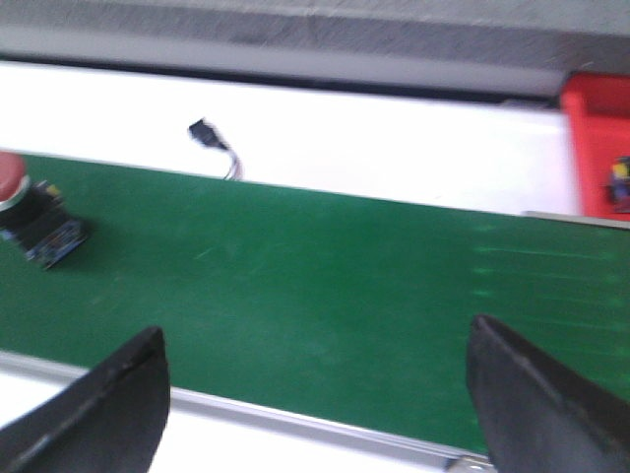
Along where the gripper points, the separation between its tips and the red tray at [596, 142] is 31.4 cm.
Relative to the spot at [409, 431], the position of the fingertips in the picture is higher.
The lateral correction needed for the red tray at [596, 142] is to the right.
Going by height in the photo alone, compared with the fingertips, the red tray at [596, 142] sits higher.
